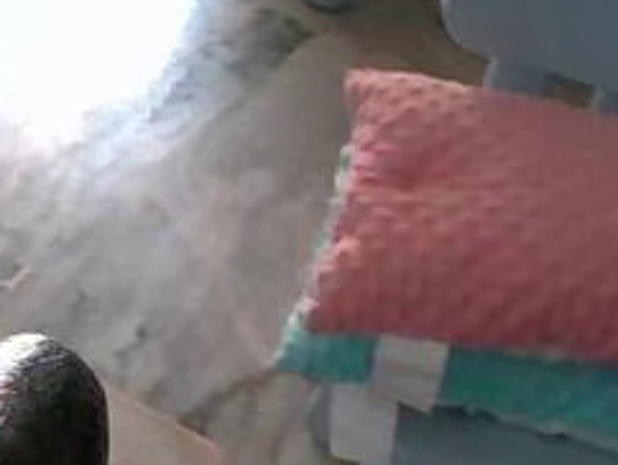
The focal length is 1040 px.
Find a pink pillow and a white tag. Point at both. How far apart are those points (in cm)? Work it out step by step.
Pink pillow: at (506, 221), depth ≈ 70.6 cm
White tag: at (409, 366), depth ≈ 70.9 cm
Gap in the image plane ≈ 11.9 cm
Depth gap = 70.9 - 70.6 = 0.3 cm
Total distance = sqrt(gap in the image plane^2 + depth gap^2) = sqrt(11.9^2 + 0.3^2) = 11.9 cm
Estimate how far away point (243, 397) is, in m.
1.148
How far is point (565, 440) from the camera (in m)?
0.788
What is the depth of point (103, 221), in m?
1.300
